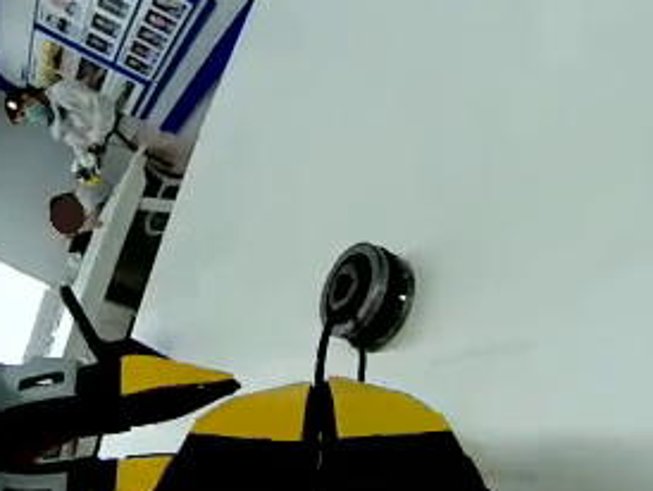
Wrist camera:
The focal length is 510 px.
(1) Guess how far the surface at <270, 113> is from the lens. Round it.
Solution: 19 inches.
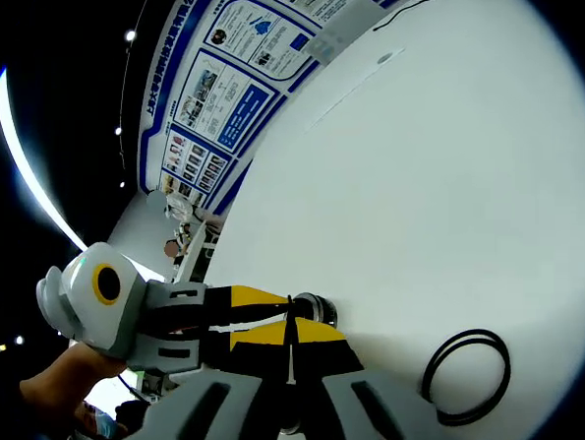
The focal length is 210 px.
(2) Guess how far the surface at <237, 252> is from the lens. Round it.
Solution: 17 inches.
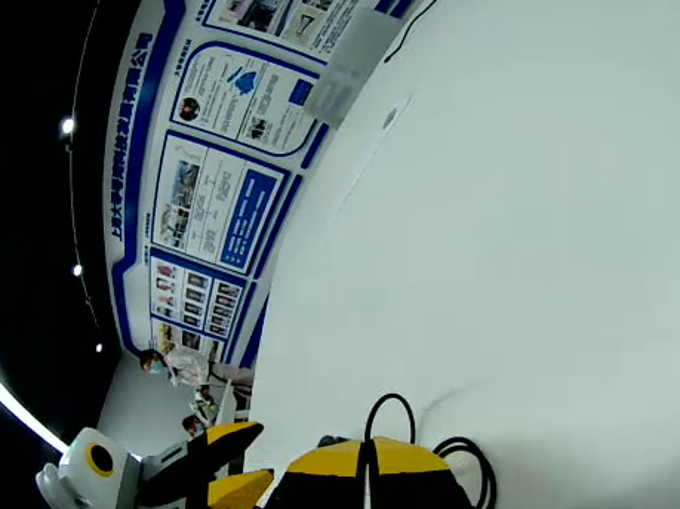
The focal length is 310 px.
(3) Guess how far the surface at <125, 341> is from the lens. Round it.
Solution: 141 inches.
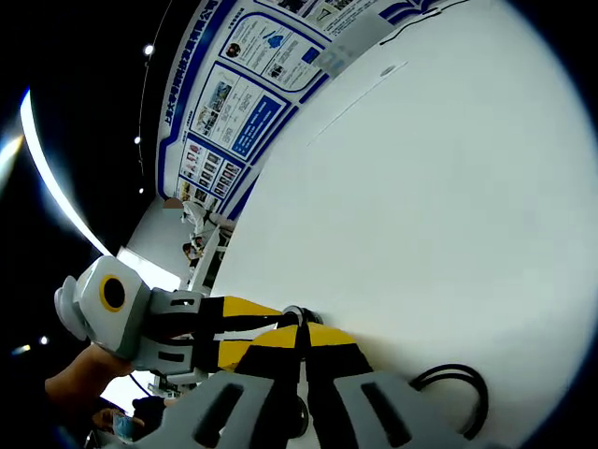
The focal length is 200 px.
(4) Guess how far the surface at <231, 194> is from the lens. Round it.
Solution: 131 inches.
